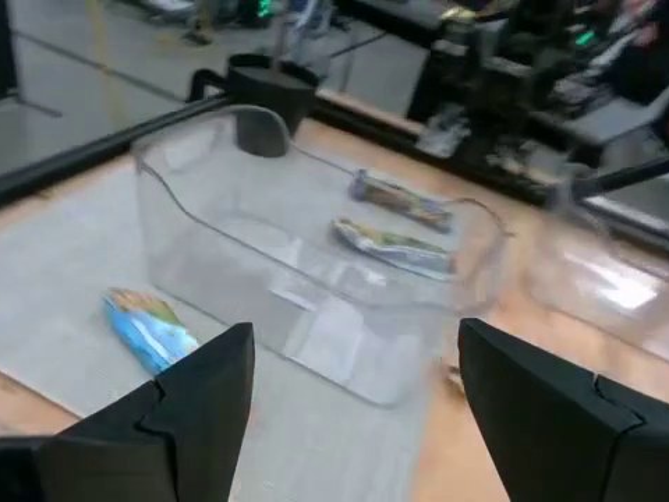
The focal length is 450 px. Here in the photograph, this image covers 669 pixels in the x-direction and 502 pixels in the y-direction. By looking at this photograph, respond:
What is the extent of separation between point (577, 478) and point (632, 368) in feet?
1.50

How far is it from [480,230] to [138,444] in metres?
0.57

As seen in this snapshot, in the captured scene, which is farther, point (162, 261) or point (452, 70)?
point (452, 70)

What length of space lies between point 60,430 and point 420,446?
0.23m

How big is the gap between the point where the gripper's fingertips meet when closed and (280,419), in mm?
208

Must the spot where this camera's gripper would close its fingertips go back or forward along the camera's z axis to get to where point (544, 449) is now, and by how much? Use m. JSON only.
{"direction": "back", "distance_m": 0.035}

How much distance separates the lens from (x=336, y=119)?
741 millimetres

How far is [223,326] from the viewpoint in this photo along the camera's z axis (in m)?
0.34

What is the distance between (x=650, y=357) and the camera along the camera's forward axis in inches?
18.34

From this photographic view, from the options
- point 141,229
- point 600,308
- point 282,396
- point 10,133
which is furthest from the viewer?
point 10,133

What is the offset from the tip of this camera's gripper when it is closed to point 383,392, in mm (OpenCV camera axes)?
(32, 85, 225)

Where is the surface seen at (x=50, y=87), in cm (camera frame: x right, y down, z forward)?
(-164.0, -94.8, 251.3)

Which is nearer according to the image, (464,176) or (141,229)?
(141,229)

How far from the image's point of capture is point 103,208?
40.7 centimetres

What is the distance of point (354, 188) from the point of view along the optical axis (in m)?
0.57

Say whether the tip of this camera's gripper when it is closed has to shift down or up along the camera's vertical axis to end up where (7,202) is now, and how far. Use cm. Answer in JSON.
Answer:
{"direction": "up", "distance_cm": 6.2}

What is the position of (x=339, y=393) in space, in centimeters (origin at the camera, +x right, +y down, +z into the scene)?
(0.3, 10.2, 32.3)

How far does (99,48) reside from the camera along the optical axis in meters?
3.20

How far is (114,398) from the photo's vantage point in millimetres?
271

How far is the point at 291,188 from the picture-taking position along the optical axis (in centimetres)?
53.5

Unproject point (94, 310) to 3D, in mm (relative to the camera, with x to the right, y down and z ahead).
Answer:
(-174, 43, 317)

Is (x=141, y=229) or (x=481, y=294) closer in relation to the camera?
(x=141, y=229)

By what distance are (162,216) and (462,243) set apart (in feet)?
1.18

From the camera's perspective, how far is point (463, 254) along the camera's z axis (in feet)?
1.72

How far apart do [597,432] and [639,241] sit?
2.422 ft

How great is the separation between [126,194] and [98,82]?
2824mm

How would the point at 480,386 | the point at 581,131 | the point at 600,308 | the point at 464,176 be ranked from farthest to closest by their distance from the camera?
1. the point at 581,131
2. the point at 464,176
3. the point at 600,308
4. the point at 480,386
